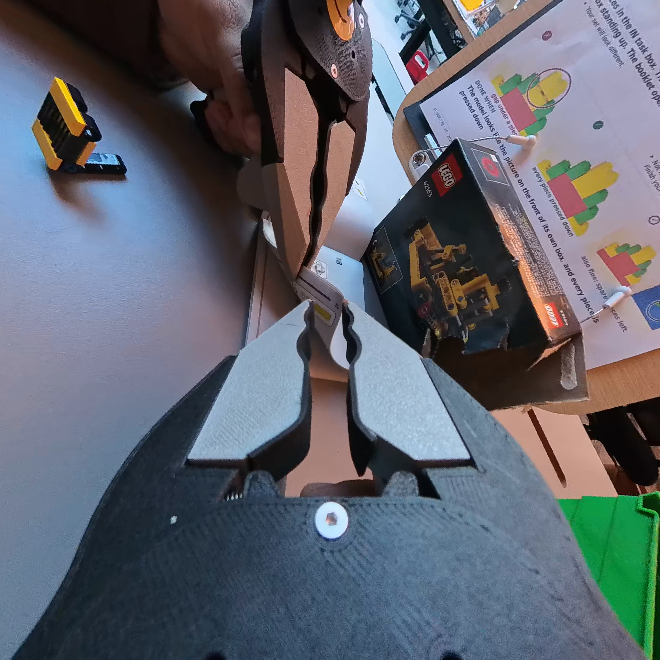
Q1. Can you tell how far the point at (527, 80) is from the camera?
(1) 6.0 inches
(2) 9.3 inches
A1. 2

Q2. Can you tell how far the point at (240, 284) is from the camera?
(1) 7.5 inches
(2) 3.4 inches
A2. 1

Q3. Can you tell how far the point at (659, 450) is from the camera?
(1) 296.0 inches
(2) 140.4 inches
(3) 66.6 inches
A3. 3

